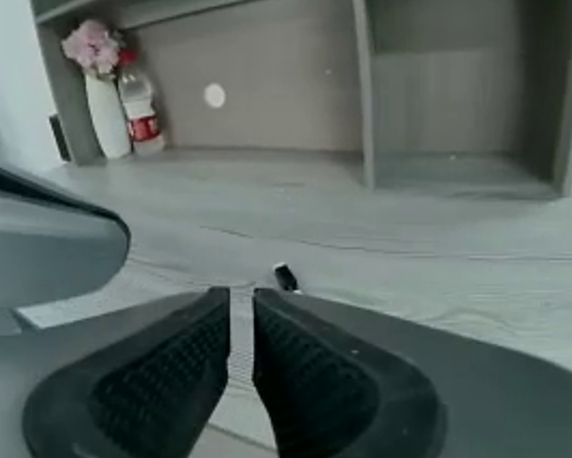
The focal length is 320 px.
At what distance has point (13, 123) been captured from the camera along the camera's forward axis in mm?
893

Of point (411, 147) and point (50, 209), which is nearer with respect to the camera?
point (50, 209)

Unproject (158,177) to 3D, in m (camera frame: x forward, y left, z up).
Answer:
(0.540, 0.225, 0.084)

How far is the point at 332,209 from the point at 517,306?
22.3 centimetres

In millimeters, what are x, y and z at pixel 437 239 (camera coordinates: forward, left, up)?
(336, -156, -16)

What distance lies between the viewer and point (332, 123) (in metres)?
0.527

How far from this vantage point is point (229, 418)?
212 mm

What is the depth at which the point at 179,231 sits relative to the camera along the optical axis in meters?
0.397

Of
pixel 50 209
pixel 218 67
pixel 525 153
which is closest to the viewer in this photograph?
pixel 50 209

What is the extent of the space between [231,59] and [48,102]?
2.197 ft

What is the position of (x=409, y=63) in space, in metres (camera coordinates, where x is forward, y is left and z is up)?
(0.434, -0.193, 0.235)

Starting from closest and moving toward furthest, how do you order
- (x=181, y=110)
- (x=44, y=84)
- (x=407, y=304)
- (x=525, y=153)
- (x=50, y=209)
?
(x=50, y=209) → (x=407, y=304) → (x=525, y=153) → (x=181, y=110) → (x=44, y=84)

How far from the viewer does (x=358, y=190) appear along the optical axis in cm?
43.6

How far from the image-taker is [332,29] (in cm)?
43.5

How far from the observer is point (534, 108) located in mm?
401

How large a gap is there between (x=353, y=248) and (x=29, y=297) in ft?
0.984

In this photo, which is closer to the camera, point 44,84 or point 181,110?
point 181,110

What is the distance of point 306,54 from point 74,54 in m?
0.469

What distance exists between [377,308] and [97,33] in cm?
64.9

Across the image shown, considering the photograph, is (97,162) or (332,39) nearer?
(332,39)

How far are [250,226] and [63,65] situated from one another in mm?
542

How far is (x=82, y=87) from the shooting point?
56.7cm

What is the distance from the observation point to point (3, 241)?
6.3cm
